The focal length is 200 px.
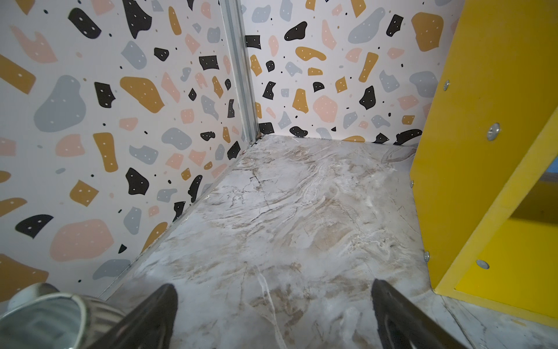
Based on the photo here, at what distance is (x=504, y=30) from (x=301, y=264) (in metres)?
0.249

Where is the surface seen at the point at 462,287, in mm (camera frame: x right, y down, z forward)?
(172, 88, 179)

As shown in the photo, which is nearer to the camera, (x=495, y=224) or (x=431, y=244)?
(x=495, y=224)

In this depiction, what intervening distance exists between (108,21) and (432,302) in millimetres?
469

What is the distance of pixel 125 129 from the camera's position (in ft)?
0.921

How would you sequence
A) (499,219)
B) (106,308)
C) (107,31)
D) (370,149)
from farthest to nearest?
(370,149), (107,31), (106,308), (499,219)

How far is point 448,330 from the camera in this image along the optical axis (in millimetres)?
166

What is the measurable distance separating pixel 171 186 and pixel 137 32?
221 mm

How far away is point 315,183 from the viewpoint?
341mm

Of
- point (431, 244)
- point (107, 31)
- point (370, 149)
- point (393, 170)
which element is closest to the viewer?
point (431, 244)

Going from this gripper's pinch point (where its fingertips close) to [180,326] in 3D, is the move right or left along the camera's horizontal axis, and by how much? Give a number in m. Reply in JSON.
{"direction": "left", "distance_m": 0.091}

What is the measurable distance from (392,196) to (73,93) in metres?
0.432

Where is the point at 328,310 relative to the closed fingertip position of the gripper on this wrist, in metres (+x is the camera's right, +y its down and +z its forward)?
(0.051, 0.061, 0.093)

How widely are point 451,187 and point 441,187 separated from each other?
2.2cm

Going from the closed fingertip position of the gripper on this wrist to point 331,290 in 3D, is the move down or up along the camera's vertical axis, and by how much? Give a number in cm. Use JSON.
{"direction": "down", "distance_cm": 5.1}

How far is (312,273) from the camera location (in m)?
0.216

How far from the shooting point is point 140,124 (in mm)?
298

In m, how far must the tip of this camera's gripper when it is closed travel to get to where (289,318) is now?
0.114

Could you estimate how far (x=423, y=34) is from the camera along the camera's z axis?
0.341 metres

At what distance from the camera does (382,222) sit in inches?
10.20

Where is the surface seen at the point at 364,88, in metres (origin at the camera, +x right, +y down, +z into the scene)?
(0.188, -0.188, 0.415)

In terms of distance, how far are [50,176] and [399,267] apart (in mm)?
395

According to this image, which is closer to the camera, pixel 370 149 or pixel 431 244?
pixel 431 244

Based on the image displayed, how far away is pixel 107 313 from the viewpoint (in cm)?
14.7

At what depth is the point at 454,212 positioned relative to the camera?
0.170m

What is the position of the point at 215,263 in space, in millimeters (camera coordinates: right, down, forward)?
(-73, 91, 239)

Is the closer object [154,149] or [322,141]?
[154,149]
